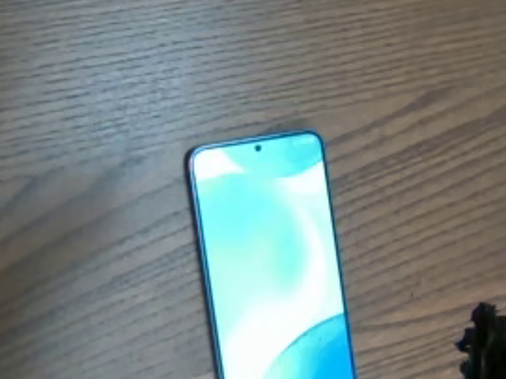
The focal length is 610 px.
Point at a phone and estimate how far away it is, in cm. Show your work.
Pixel: (260, 178)
Edge pixels: (208, 297), (341, 279)
Size in pixels = √((341 − 208)² + (297 − 279)²) = 134 px
True size ≈ 7.4 cm
Depth = focal length × true size / size in pixels = 610 × 7.4 / 134 = 33.7 cm
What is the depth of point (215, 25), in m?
0.322
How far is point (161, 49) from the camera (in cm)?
31.5
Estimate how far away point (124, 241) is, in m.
0.307
